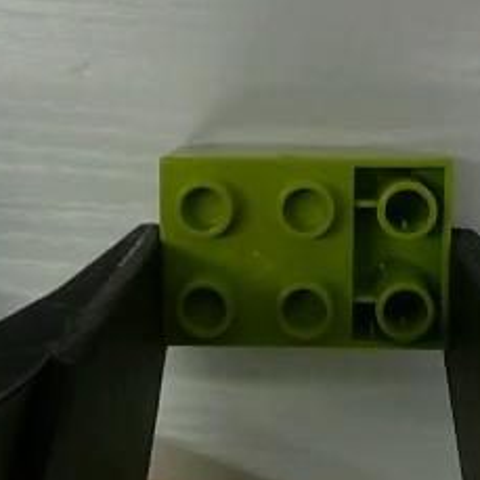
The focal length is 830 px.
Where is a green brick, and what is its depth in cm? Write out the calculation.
Pixel: (294, 248)
Edge pixels: (164, 244), (447, 251)
Apparent size = √((447 − 164)² + (251 − 244)²) = 283 px
Actual size ≈ 4.6 cm
Depth = focal length × actual size ÷ apparent size = 830 × 4.6 ÷ 283 = 13.5 cm
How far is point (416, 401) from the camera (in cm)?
15.3
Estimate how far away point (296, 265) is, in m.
0.133
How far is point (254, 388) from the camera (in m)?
0.155
